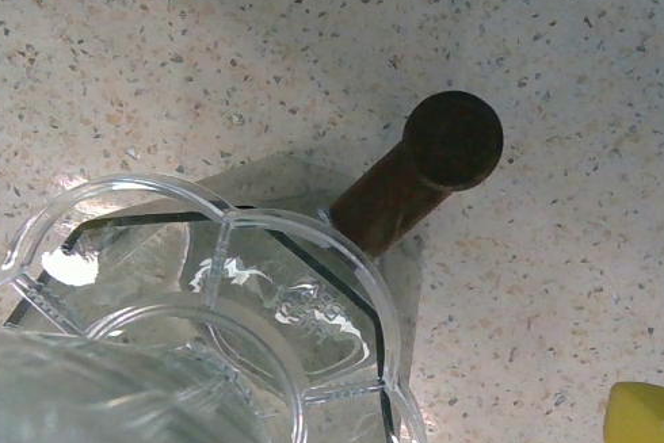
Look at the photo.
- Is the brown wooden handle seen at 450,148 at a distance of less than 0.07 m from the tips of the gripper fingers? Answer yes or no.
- Yes
